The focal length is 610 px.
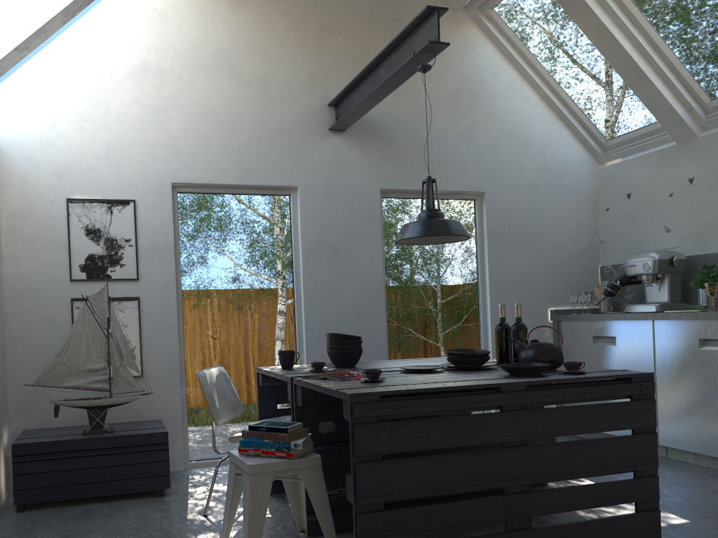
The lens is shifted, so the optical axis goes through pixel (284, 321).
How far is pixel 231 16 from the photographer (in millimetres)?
4654

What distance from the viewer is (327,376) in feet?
9.83

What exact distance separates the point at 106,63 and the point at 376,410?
3.37 metres

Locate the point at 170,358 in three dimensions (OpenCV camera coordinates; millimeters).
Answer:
(-834, 272, 4505)

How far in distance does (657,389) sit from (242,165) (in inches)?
135

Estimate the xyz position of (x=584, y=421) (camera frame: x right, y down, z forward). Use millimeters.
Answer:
(1319, 440, 2695)

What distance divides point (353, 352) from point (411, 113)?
8.09ft

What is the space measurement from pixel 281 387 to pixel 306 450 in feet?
4.16

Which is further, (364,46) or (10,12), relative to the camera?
(364,46)

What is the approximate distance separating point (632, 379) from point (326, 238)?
8.45ft

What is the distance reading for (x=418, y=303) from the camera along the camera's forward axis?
515cm

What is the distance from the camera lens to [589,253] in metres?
5.54

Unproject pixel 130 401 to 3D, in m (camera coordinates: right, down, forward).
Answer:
(-0.99, 0.52, 3.97)

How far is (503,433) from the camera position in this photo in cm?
259

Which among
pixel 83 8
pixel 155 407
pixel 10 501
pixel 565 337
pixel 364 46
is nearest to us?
pixel 83 8

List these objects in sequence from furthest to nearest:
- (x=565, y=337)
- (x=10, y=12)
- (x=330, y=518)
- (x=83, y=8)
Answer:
(x=565, y=337) → (x=83, y=8) → (x=10, y=12) → (x=330, y=518)

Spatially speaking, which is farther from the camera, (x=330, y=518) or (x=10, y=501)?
(x=10, y=501)

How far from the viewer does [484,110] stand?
5253 millimetres

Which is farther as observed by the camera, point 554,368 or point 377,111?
point 377,111

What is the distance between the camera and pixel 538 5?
15.8 feet

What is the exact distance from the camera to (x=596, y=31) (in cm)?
447

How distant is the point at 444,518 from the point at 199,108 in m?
3.41

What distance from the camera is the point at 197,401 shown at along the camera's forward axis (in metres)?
4.65
